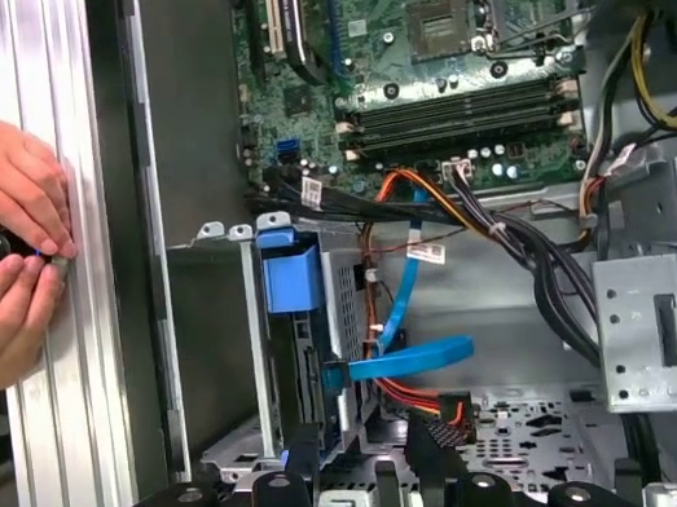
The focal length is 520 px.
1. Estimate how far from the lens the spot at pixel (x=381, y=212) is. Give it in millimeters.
314 mm
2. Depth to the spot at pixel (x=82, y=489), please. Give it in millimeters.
480 mm
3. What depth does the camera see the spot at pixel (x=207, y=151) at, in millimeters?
337 mm
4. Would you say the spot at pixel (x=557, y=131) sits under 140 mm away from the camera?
No
